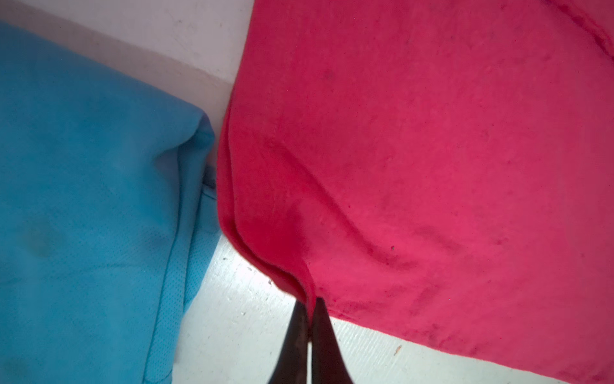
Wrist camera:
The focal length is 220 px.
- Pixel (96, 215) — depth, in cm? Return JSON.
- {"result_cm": 9.4}
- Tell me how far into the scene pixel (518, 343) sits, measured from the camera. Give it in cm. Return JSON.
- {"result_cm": 19.5}
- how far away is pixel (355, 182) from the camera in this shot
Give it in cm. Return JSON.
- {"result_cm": 13.1}
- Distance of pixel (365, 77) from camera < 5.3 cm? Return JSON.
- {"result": false}
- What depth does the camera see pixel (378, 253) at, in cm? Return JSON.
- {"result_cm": 14.2}
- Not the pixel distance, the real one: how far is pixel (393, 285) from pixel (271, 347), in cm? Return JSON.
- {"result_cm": 9.3}
